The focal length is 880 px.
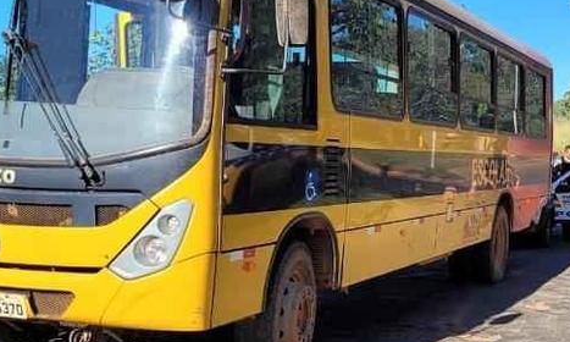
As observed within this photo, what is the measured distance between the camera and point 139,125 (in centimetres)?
476

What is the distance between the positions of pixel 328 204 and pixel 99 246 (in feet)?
6.59

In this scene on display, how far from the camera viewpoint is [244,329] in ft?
18.5

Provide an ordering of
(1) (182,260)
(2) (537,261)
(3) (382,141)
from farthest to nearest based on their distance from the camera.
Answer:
(2) (537,261) → (3) (382,141) → (1) (182,260)

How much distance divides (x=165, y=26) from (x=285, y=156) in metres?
1.22

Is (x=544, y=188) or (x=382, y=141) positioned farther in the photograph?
(x=544, y=188)

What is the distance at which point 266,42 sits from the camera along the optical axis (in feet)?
17.6

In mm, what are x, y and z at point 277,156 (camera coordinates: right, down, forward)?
(-45, -88, 5506)

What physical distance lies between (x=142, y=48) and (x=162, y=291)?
1337 mm

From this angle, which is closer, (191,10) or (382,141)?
(191,10)

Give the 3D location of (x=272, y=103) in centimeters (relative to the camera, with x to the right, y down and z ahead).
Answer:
(-8, -43, 551)

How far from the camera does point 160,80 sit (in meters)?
4.81

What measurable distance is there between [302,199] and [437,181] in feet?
10.6

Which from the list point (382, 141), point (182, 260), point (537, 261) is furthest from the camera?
point (537, 261)

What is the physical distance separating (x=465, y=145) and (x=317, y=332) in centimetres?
296

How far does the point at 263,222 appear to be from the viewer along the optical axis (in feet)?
17.5

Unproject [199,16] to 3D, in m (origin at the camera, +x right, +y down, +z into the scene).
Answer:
(-0.47, -0.85, 4.85)

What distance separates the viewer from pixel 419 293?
10565mm

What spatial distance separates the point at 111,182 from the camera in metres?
4.72

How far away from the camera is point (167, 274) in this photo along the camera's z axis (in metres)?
4.70

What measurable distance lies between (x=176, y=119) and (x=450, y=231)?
17.0ft

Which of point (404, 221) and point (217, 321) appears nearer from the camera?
point (217, 321)

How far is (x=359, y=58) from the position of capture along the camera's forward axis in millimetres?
6887
